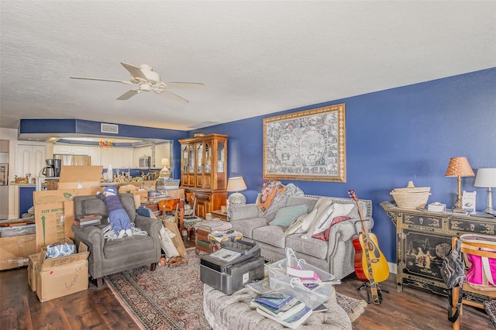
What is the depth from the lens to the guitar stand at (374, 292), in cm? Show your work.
Edges: (359, 285), (381, 302)
Actual size parallel to the image plane ≈ 28.4 cm
Size in pixels = √((381 - 359)² + (302 - 285)²) = 28 px
Focal length ≈ 250 px
Distance = focal length · actual size / size in pixels = 250 · 28.4 / 28 = 253.6 cm
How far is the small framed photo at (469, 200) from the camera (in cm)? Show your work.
Edges: (470, 191), (469, 212)
Actual size parallel to the image plane ≈ 21.4 cm
Size in pixels = √((470 - 469)² + (212 - 191)²) = 21 px
Distance = focal length · actual size / size in pixels = 250 · 21.4 / 21 = 254.8 cm
